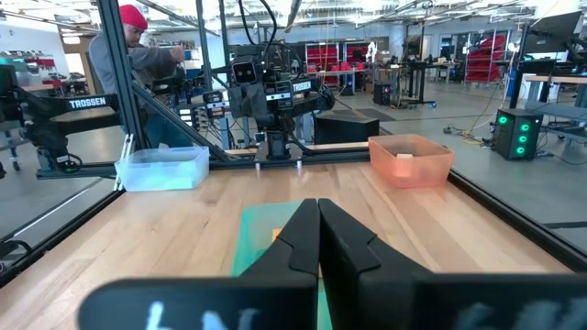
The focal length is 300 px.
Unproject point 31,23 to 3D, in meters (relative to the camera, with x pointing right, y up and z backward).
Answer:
(-3.399, 1.847, -3.877)

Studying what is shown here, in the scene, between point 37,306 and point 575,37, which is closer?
point 37,306

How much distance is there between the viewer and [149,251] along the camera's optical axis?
0.440 meters

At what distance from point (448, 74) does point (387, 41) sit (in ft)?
3.959

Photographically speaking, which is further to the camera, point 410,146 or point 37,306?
point 410,146

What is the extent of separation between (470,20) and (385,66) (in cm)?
148.3

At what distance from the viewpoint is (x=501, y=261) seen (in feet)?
1.218

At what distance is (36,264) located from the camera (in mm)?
425

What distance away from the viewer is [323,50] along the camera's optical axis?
506.5cm

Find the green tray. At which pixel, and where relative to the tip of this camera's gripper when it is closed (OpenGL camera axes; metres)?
(259,230), offset (-0.056, -0.076, -0.317)

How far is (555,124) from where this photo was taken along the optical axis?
335.2 centimetres

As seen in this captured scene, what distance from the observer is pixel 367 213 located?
20.33 inches

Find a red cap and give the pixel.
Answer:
[134, 16]

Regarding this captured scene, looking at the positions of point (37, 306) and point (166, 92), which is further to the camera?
point (166, 92)

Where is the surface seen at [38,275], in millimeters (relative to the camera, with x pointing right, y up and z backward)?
(-342, -151, -400)

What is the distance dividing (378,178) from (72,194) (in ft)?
9.622

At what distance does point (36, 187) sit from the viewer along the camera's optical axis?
284.0 centimetres

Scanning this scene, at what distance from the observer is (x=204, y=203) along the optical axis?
59.1 cm

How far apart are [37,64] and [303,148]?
190.62 inches
